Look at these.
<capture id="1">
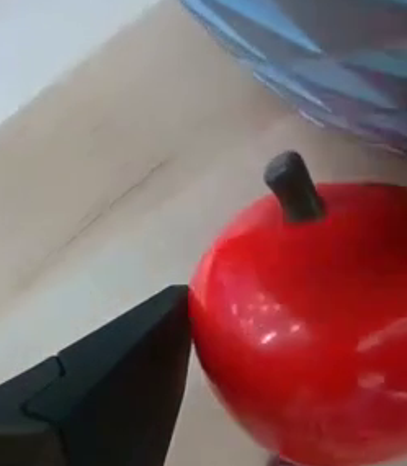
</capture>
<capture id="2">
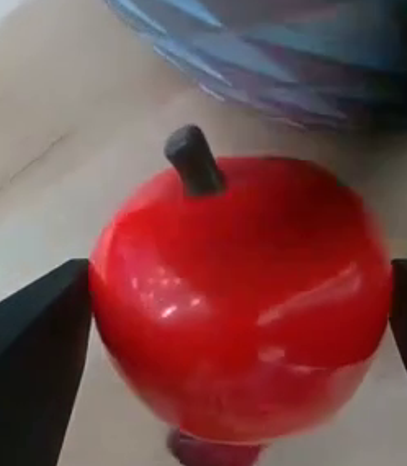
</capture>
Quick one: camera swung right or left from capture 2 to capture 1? left
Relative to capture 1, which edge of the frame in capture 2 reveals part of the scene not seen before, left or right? right
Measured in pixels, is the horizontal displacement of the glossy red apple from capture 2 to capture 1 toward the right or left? right
